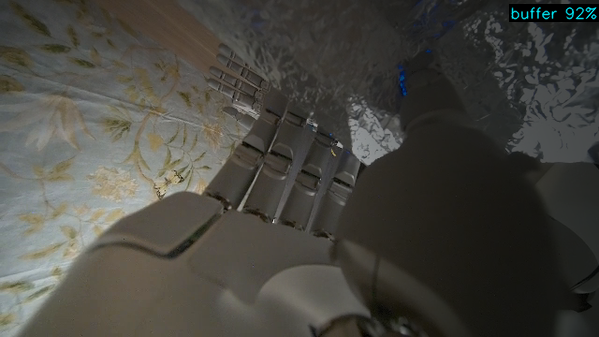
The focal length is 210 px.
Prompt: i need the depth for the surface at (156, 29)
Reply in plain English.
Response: That's 46.7 centimetres.

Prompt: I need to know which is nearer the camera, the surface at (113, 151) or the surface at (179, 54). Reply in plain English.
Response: The closer one is the surface at (113, 151).

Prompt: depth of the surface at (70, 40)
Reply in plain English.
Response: Approximately 39.1 centimetres.

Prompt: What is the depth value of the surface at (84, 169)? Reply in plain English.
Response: Maybe 43.0 centimetres.

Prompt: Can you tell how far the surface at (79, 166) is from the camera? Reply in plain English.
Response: The camera is 42.1 centimetres from the surface at (79, 166).

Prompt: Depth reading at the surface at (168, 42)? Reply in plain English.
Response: About 52.5 centimetres from the camera.

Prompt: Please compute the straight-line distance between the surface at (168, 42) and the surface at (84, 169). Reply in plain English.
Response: Close to 33.3 centimetres.

